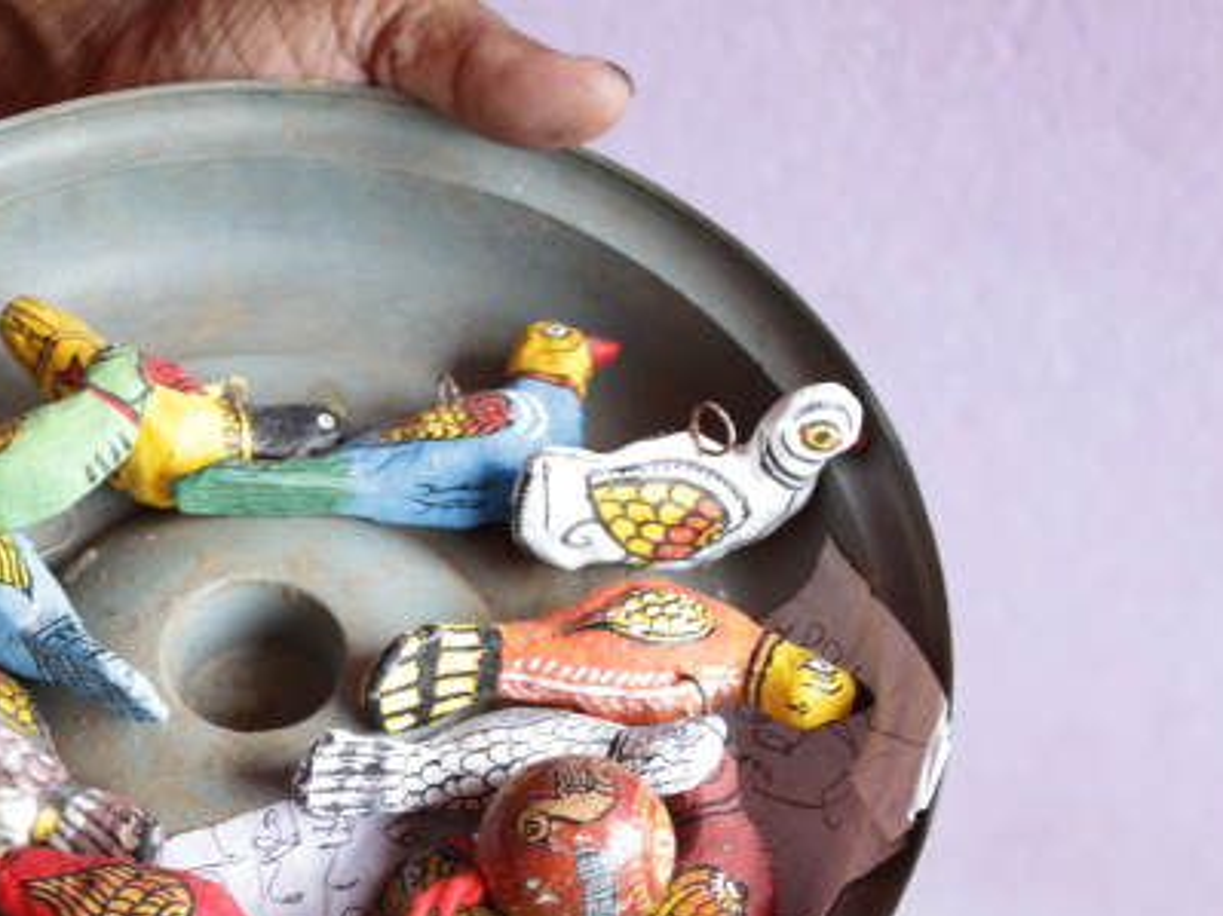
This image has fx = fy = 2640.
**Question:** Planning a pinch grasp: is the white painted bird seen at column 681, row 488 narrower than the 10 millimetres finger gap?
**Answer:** no

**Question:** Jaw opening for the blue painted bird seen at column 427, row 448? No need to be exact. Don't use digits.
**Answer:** twenty-one millimetres

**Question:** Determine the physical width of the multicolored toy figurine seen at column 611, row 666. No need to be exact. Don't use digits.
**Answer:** twenty-two millimetres

